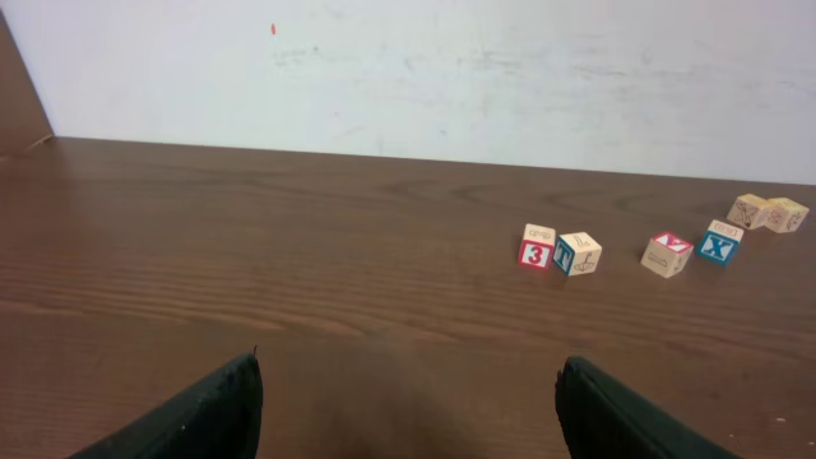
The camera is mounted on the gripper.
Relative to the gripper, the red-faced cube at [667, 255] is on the right.
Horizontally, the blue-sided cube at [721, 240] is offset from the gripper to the right.
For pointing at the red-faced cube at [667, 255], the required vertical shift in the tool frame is down.
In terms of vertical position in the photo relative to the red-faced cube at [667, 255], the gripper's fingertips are further down.
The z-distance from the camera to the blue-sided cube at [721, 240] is 16.3 inches.
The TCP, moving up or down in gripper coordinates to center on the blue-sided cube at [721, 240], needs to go 4.7 inches down.
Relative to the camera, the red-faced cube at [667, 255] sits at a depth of 15.5 inches.
